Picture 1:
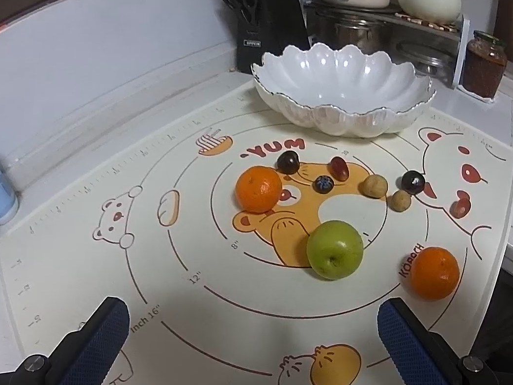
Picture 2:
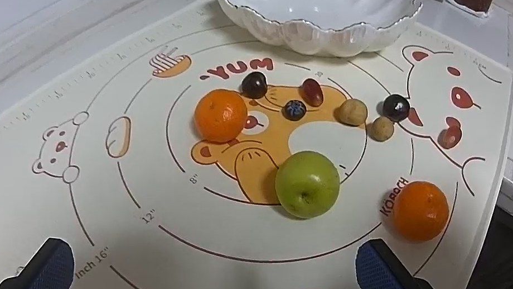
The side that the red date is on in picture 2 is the right.
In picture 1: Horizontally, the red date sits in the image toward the right.
